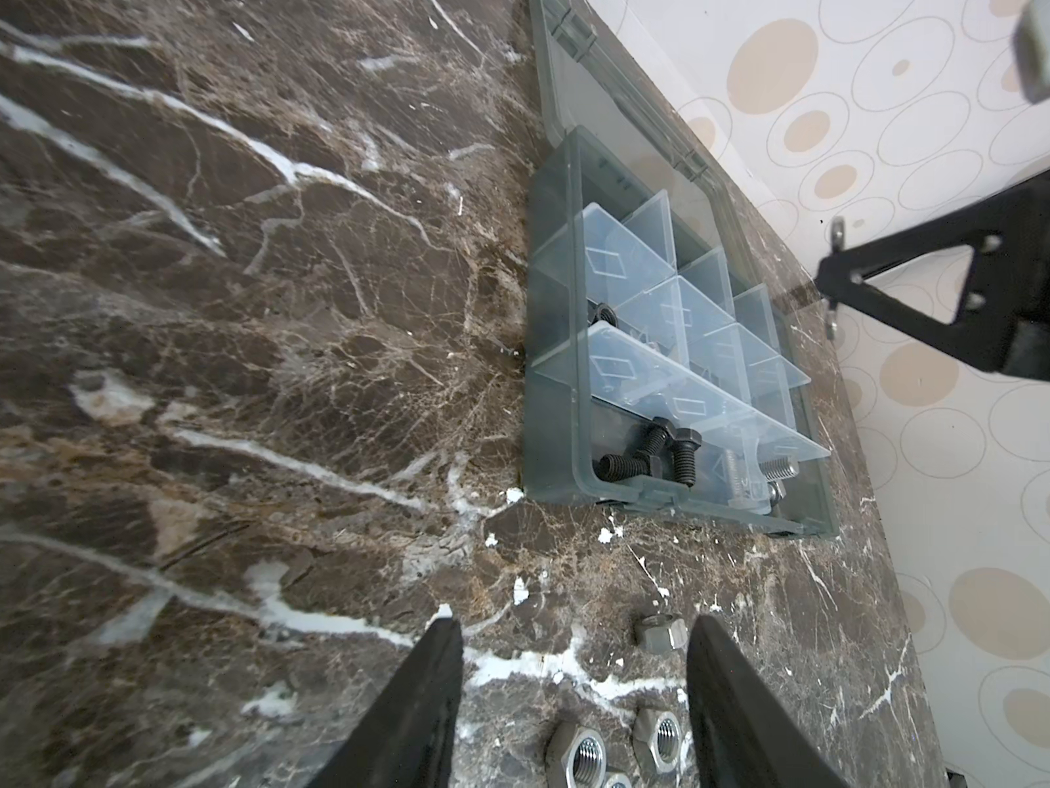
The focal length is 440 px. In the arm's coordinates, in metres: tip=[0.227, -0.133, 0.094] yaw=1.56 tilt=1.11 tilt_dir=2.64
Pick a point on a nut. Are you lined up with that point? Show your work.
Nut: at (575, 748)
Going straight down, the gripper lands at: (384, 639)
Offset right in the image ~ 0.080 m
Offset up in the image ~ -0.039 m
Image right, in the arm's axes = (cos(yaw), sin(yaw)) = (cos(1.56), sin(1.56)) = (0.011, 1.000)
Image up, in the arm's axes = (-sin(yaw), cos(yaw)) = (-1.000, 0.011)
Move = offset right * image right + offset up * image up = 0.080 * (0.011, 1.000) + (-0.039) * (-1.000, 0.011) = (0.040, 0.080) m
New position = tip + move = (0.227, -0.133) + (0.040, 0.080) = (0.267, -0.053) m
Distance to move = sqrt(0.040**2 + 0.080**2) = 0.089 m
Lined up (within 0.02 m)? 0.089 >= 0.02, so no
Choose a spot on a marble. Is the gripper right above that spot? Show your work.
Marble: at (238, 184)
Going straight down, the gripper lands at: (384, 639)
Offset right in the image ~ -0.080 m
Offset up in the image ~ 0.141 m
Image right, in the arm's axes = (cos(yaw), sin(yaw)) = (cos(1.56), sin(1.56)) = (0.011, 1.000)
Image up, in the arm's axes = (-sin(yaw), cos(yaw)) = (-1.000, 0.011)
Move = offset right * image right + offset up * image up = -0.080 * (0.011, 1.000) + 0.141 * (-1.000, 0.011) = (-0.142, -0.078) m
New position = tip + move = (0.227, -0.133) + (-0.142, -0.078) = (0.085, -0.211) m
Distance to move = sqrt((-0.142)**2 + (-0.078)**2) = 0.162 m
Lined up (within 0.02 m)? 0.162 >= 0.02, so no
